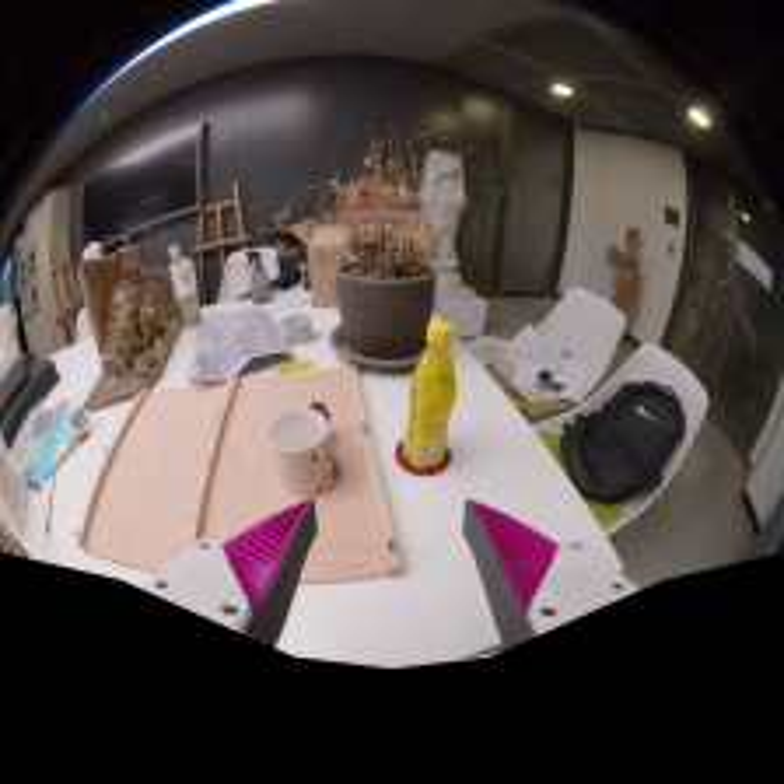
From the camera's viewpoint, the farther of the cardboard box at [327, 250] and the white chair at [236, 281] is the white chair.
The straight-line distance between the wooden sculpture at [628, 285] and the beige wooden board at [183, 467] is 351.4 cm.
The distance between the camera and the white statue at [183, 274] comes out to 187.7 cm.
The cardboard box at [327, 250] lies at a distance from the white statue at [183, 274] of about 183.8 cm.
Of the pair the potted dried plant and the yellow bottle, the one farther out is the potted dried plant.
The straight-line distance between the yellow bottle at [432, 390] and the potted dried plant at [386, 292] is 29.7 cm.
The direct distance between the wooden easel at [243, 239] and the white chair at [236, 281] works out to 66.6 cm.
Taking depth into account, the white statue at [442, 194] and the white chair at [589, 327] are 153.8 cm apart.
